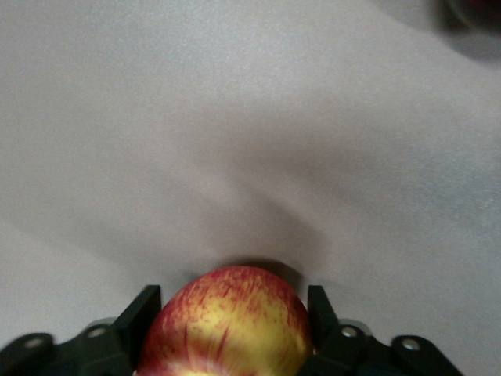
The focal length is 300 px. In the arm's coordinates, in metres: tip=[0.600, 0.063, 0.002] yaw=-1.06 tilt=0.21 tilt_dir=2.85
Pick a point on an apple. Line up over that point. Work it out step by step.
Apple: at (237, 321)
Spot straight below the gripper: (236, 299)
Gap right in the picture ≈ 0.012 m
Gap up in the picture ≈ 0.025 m, ignoring height (the point only appears below the landing spot because of the viewpoint)
Picture right, in the arm's axes = (cos(yaw), sin(yaw)) = (cos(-1.06), sin(-1.06)) = (0.489, -0.872)
Picture up, in the arm's axes = (-sin(yaw), cos(yaw)) = (0.872, 0.489)
Move = gap right × picture right + gap up × picture up = 0.012 × (0.489, -0.872) + 0.025 × (0.872, 0.489) = (0.028, 0.002) m
Target = tip + move = (0.600, 0.063) + (0.028, 0.002) = (0.628, 0.065) m
Length of the move = √(0.028² + 0.002²) = 0.028 m
Lined up already (within 0.02 m)? 0.028 ≥ 0.02, so no
